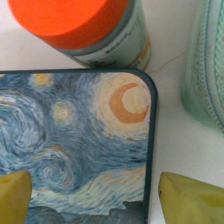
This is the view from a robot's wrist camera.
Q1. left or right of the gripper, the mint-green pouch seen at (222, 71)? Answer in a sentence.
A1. The lateral correction needed for the mint-green pouch seen at (222, 71) is to the right.

